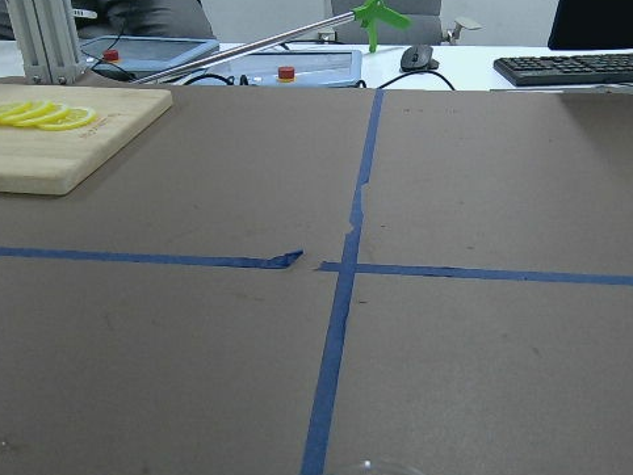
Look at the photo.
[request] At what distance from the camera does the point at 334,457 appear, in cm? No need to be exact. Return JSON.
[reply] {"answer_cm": 27}
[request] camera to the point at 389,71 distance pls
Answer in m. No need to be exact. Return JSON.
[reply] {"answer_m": 1.19}
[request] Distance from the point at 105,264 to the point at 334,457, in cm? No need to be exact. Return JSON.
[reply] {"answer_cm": 22}
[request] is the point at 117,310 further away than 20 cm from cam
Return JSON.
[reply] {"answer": true}
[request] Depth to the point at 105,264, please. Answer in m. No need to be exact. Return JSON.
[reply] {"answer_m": 0.41}
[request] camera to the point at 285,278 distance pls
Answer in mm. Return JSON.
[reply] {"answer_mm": 390}
